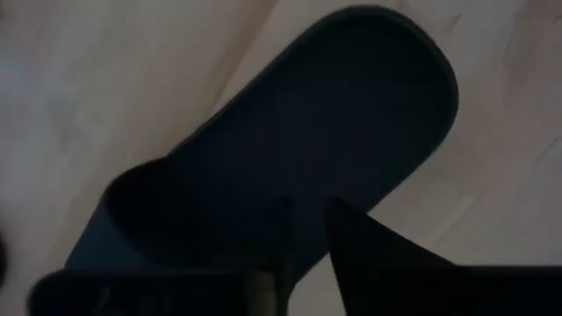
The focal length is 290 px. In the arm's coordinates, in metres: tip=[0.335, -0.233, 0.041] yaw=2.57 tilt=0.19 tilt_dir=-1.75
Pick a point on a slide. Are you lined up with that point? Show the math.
Slide: pixel (290, 167)
Spot straight below the gripper: (308, 187)
Gap right in the picture ≈ -0.009 m
Gap up in the picture ≈ 0.011 m
Picture right, in the arm's axes = (cos(yaw), sin(yaw)) = (cos(2.57), sin(2.57)) = (-0.841, 0.541)
Picture up, in the arm's axes = (-sin(yaw), cos(yaw)) = (-0.541, -0.841)
Move = gap right × picture right + gap up × picture up = -0.009 × (-0.841, 0.541) + 0.011 × (-0.541, -0.841) = (0.002, -0.014) m
Goal = tip + move = (0.335, -0.233) + (0.002, -0.014) = (0.337, -0.247) m
Distance to move = √(0.002² + (-0.014)²) = 0.014 m
Lined up (within 0.02 m)? 0.014 < 0.02, so yes
